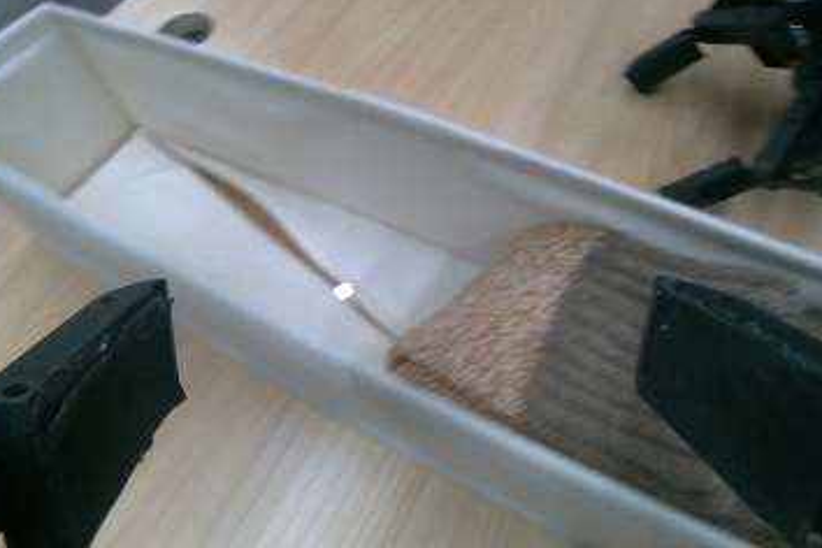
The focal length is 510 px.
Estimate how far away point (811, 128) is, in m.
0.236
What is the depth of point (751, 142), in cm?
29.9
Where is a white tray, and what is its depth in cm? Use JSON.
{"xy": [73, 112], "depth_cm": 31.0}
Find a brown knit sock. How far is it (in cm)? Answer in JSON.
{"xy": [523, 351], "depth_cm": 19.0}
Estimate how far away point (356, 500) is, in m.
0.234
